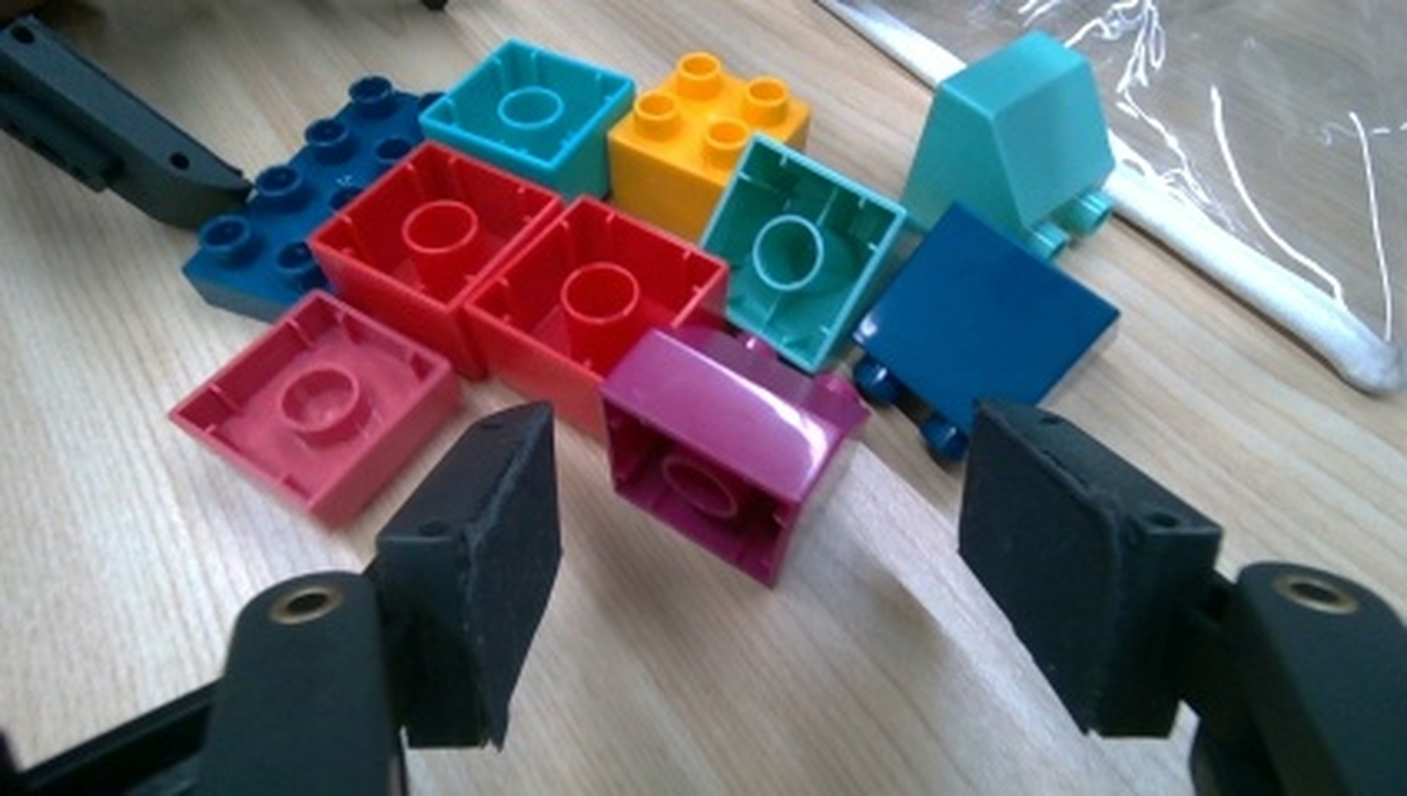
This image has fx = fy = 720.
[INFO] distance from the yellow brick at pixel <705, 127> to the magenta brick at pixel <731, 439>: 7cm
